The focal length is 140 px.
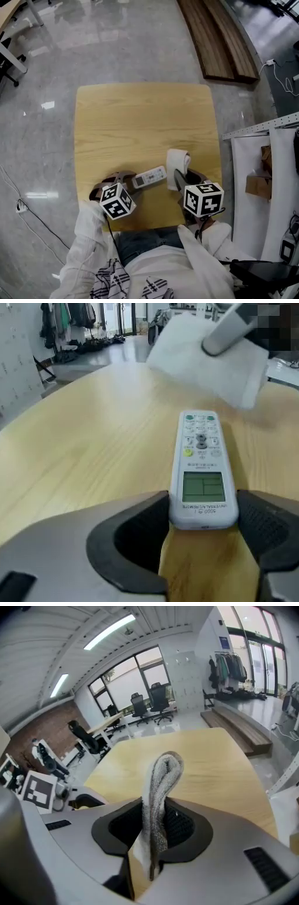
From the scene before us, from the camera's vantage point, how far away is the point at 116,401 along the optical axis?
245 millimetres

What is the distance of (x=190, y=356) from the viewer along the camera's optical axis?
123 millimetres

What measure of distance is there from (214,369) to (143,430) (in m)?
0.113

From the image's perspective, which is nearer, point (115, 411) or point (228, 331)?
point (228, 331)

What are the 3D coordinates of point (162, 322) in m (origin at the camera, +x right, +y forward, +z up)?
(0.044, 2.165, 2.643)

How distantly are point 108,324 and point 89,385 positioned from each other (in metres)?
4.847

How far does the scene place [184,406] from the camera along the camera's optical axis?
8.04 inches

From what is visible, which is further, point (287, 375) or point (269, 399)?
point (287, 375)

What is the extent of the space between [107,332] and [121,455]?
16.311 ft

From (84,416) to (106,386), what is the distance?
119mm

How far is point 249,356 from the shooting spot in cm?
10.0

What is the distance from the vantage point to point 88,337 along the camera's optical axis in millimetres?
2850

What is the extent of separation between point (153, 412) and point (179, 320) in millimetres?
132

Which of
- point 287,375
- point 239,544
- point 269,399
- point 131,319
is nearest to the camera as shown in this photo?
point 239,544

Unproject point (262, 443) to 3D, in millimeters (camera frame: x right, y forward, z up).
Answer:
(132, 128, 6)

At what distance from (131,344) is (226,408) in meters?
3.607

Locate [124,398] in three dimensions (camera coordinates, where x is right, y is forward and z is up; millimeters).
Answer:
(-49, 250, 96)

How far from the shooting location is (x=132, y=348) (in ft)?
8.174

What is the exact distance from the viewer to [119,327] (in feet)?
11.994

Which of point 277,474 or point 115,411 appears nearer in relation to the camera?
point 277,474

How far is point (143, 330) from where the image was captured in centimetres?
434.0

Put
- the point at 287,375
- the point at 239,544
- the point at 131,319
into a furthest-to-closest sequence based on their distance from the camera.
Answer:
the point at 131,319 → the point at 287,375 → the point at 239,544

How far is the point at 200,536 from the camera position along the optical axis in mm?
95
